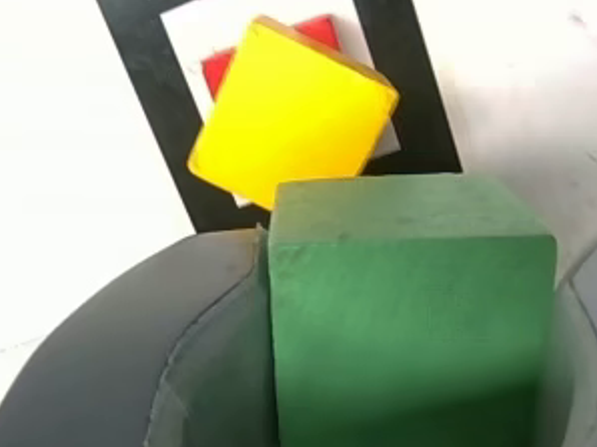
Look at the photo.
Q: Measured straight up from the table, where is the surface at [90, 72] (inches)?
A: 0.0
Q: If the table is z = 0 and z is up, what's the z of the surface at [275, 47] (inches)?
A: 3.0
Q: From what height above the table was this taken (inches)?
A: 10.9
